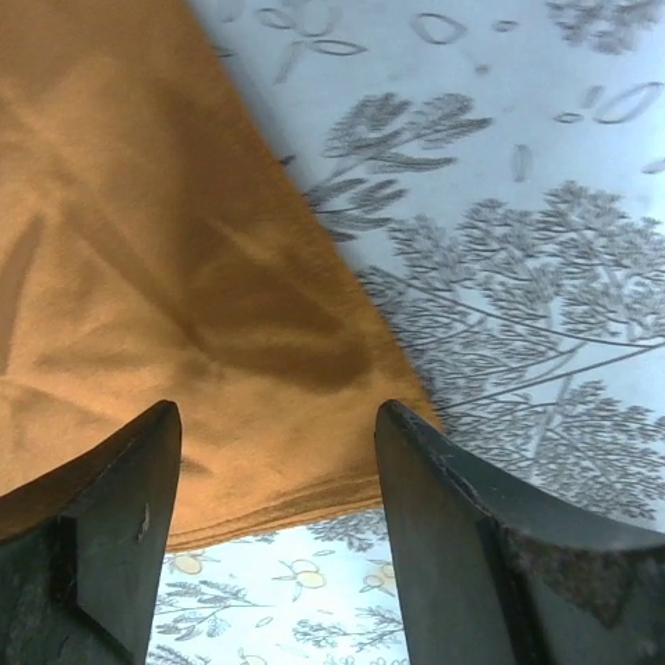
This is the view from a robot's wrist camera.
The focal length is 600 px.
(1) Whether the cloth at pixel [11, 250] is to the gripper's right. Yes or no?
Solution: no
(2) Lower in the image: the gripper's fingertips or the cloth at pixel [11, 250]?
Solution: In the image, the gripper's fingertips appear lower than the cloth at pixel [11, 250].
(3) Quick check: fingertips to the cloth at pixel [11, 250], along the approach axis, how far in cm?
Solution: 4.4cm in the pointing direction.
